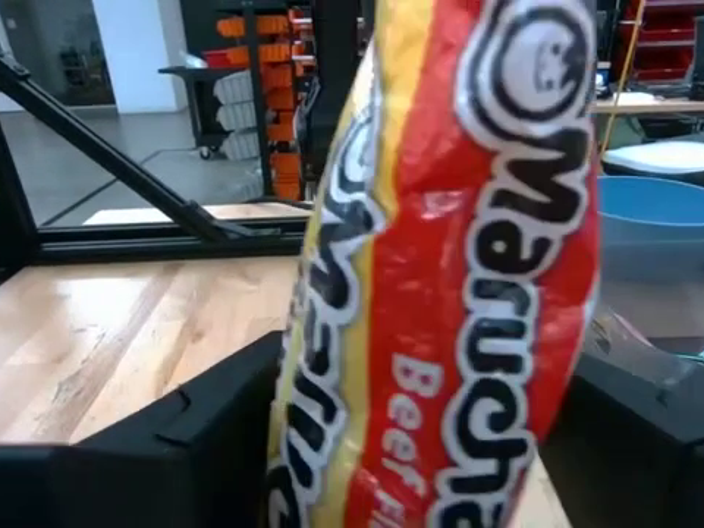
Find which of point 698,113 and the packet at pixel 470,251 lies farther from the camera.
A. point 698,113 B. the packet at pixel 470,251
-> A
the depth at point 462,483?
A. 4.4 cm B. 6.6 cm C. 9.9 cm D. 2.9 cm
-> B
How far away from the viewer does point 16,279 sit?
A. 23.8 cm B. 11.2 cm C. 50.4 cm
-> C
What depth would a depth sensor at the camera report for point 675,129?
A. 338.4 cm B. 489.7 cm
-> A
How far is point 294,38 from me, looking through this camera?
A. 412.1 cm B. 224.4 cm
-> B
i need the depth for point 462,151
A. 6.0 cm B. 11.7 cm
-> A
